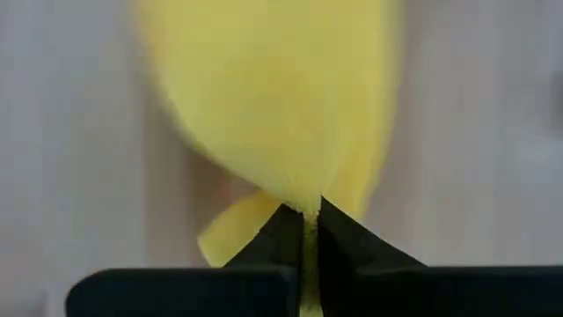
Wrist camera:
the surface at <59, 52> observed depth (millimeters): 132
range to the surface at <179, 20> (millimeters): 142
dist the surface at <59, 52> to the surface at <26, 237> (millimeters): 88
the surface at <497, 182> depth from viewpoint (millimeters): 198
the surface at <281, 30> camera distance (millimeters): 146
